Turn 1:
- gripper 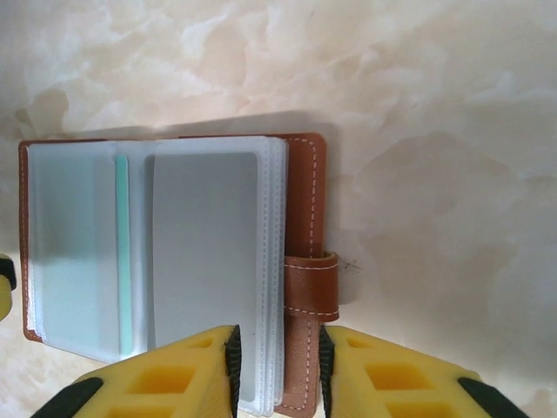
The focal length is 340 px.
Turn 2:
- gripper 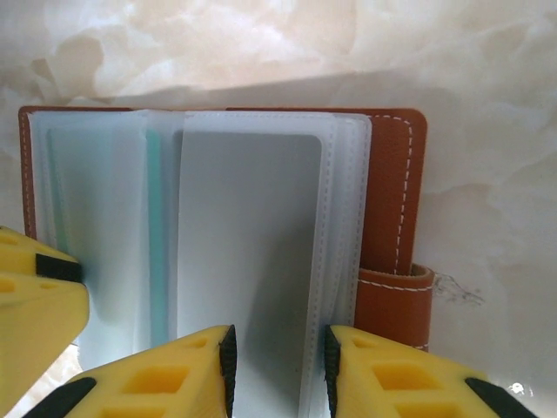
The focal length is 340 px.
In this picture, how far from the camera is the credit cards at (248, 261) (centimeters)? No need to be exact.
10 centimeters
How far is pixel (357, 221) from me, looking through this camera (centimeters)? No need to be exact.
9 centimeters
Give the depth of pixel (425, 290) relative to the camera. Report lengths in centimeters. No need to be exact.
9 centimeters
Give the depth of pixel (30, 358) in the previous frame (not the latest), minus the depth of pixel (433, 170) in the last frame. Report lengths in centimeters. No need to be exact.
9 centimeters
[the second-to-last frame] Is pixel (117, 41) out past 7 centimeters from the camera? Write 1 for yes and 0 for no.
1
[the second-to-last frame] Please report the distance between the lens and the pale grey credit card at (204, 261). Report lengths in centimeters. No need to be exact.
12 centimeters
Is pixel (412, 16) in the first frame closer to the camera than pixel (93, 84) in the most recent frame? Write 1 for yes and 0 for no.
1
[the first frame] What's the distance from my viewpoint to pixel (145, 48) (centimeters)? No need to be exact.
15 centimeters
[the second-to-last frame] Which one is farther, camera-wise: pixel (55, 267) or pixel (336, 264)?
pixel (55, 267)
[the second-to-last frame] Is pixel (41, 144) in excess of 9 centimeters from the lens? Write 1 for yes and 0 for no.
1
